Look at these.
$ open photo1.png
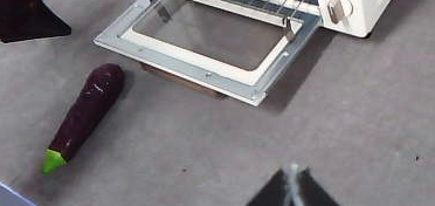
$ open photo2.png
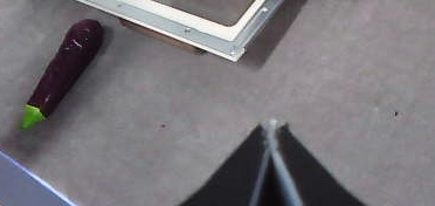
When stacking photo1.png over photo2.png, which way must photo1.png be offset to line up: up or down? up
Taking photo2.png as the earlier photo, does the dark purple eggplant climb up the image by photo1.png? no
